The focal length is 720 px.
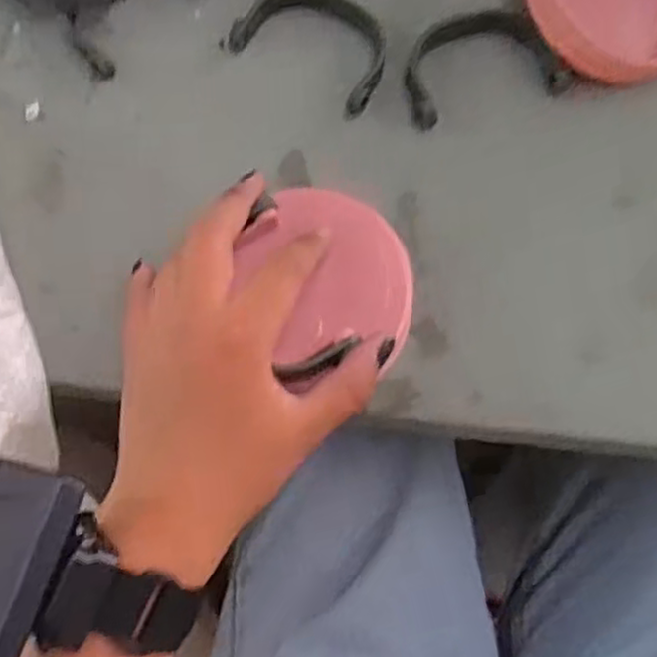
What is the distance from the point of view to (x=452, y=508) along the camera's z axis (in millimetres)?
436

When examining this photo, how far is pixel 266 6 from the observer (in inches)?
14.83

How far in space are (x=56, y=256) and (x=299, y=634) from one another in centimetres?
22.7

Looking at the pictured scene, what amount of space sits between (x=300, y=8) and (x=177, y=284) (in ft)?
0.589

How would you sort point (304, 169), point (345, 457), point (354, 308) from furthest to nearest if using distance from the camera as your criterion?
point (345, 457)
point (304, 169)
point (354, 308)

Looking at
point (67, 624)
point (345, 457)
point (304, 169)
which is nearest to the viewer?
point (67, 624)

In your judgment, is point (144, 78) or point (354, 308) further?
point (144, 78)

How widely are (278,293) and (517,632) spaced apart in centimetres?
30.6

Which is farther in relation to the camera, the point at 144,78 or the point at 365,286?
the point at 144,78

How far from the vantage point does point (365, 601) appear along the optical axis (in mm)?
383

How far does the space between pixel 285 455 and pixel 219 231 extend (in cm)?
9.4

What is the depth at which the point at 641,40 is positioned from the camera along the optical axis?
1.216 ft

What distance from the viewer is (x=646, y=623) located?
396 millimetres

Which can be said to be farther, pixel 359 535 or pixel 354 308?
pixel 359 535

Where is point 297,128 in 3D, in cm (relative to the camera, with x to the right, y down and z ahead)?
(-1.6, -10.0, 36.4)

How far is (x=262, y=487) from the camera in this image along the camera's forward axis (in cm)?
27.2

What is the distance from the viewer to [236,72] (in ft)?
1.224

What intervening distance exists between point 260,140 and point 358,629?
0.847ft

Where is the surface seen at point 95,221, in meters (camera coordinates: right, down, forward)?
(-0.112, -0.052, 0.347)

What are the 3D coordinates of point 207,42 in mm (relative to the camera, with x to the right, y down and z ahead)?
(-63, -149, 378)

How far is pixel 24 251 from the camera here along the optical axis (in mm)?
339

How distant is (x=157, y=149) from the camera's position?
0.360 metres

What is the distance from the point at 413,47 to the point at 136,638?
298 millimetres
